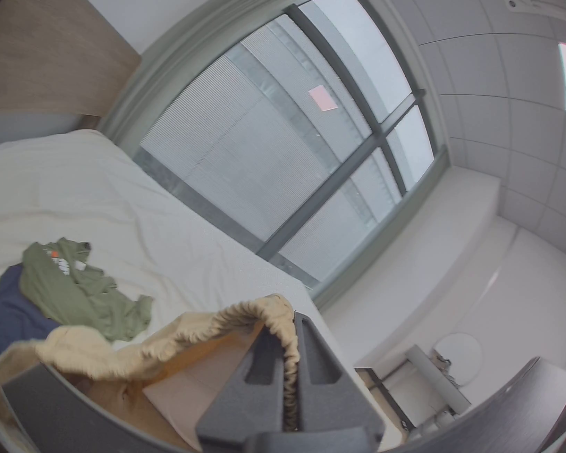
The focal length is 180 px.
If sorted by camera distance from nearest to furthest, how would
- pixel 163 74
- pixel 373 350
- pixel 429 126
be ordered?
pixel 163 74, pixel 373 350, pixel 429 126

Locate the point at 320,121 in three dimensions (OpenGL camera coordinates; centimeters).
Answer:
(33.1, 92.3, -141.7)

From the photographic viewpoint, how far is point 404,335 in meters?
1.777

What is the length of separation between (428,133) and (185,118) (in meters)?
2.775

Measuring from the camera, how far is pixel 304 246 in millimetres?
1810

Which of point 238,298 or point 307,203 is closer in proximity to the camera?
point 238,298

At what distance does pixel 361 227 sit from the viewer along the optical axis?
6.471ft

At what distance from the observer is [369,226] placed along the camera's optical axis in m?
2.013

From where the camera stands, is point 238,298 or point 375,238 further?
point 375,238

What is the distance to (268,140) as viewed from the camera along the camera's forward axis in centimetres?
135.3

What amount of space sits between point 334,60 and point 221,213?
1.652 m

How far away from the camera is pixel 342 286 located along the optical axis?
2.030 m

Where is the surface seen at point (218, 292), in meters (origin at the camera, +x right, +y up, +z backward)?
(-0.259, -0.264, -0.674)

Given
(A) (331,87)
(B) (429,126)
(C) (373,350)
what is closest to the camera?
(A) (331,87)

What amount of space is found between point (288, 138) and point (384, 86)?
1.269m

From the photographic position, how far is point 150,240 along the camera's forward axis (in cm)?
57.0

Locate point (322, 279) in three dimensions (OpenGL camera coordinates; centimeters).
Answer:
(46.9, -63.3, -208.7)

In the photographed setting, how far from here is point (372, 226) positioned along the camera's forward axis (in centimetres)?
202.4

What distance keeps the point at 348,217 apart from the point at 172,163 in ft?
5.619

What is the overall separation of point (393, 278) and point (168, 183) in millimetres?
2405

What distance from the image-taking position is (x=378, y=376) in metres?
1.759

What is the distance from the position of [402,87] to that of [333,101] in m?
1.053
